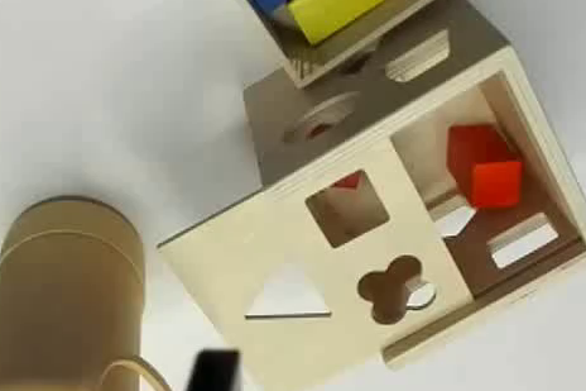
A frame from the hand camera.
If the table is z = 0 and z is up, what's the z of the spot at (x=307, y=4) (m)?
It's 0.031m up.
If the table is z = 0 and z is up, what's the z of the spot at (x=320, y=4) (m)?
Its height is 0.032m.
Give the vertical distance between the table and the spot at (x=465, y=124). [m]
Its height is 0.017m.
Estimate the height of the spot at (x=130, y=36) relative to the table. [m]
Its height is 0.000m.
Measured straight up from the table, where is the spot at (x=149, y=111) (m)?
Its height is 0.000m.
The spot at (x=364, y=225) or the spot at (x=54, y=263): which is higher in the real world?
The spot at (x=364, y=225) is higher.
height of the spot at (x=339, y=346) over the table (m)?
Its height is 0.127m.
